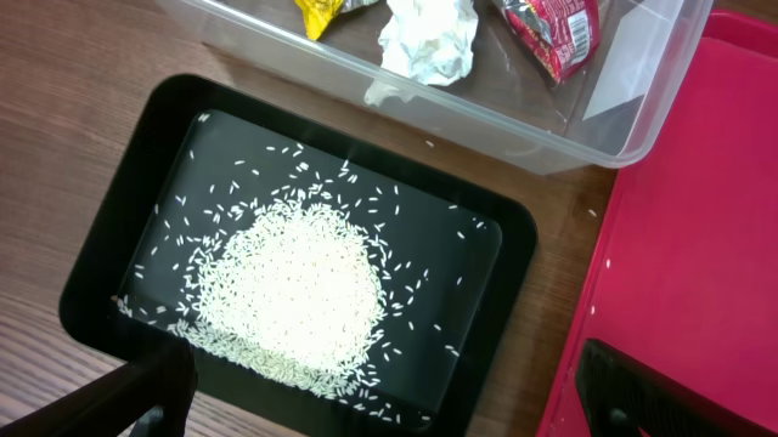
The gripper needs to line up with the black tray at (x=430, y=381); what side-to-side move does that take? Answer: 3.0 cm to the right
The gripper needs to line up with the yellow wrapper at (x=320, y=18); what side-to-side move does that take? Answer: 5.0 cm to the left
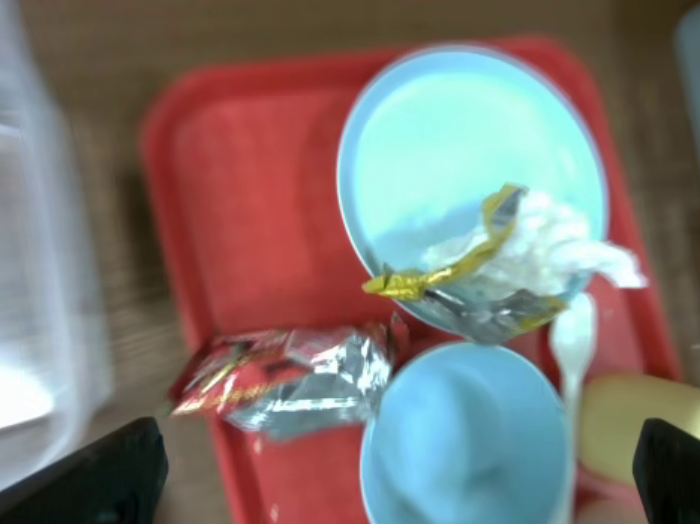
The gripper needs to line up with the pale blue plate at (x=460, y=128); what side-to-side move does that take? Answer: 3.8 cm to the right
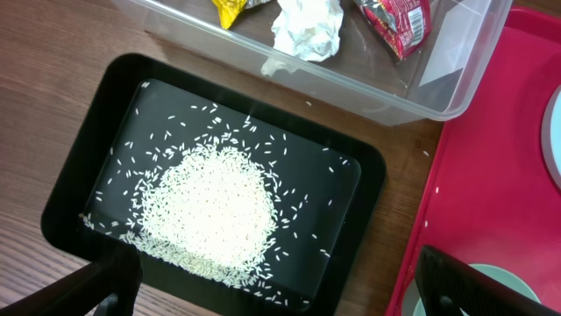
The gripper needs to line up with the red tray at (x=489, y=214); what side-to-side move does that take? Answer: 21.7 cm to the right
